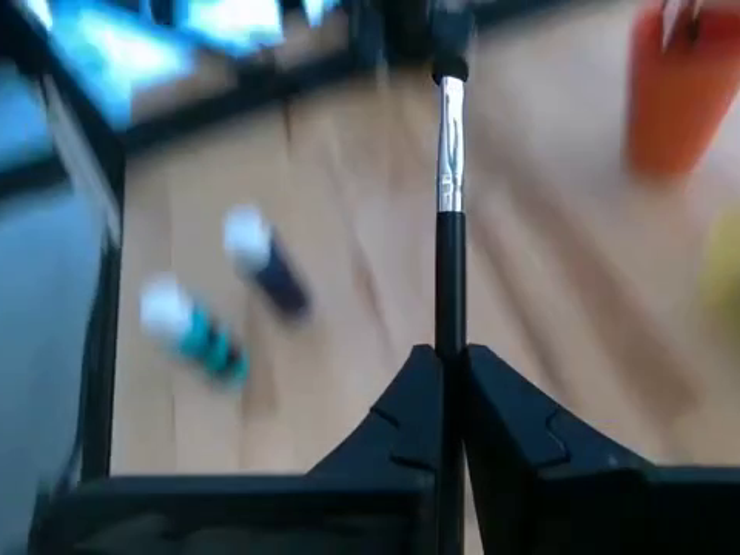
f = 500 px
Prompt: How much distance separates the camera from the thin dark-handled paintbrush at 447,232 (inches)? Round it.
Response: 4

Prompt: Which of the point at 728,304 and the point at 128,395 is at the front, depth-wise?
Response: point at 728,304

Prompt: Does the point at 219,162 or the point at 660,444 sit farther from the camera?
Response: point at 219,162

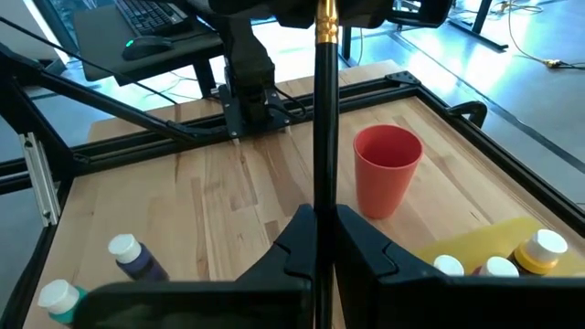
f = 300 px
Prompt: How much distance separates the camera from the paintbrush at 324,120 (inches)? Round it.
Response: 4

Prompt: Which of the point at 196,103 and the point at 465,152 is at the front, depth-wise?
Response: point at 465,152

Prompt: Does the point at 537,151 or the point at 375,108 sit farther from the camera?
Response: point at 537,151

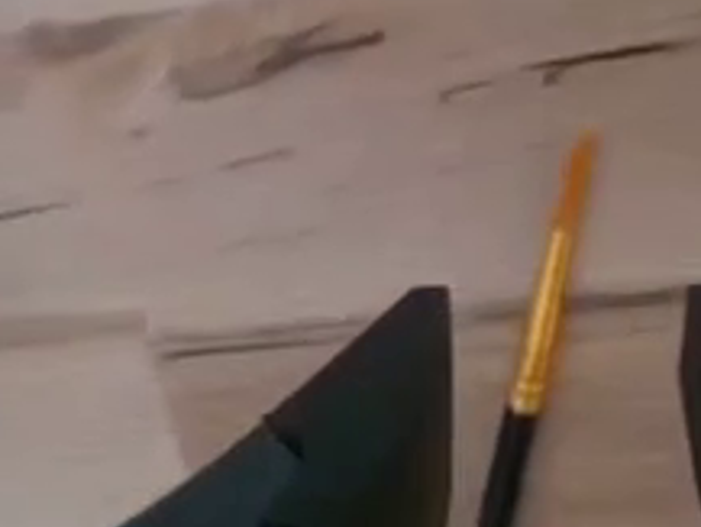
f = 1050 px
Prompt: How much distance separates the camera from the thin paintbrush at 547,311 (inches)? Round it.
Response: 6

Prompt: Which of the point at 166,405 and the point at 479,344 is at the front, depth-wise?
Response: point at 479,344

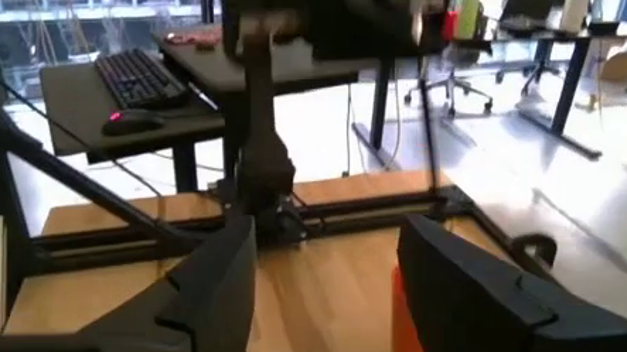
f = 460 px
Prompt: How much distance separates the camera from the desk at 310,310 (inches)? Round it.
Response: 25

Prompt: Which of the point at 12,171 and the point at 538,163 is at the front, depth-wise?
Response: point at 12,171

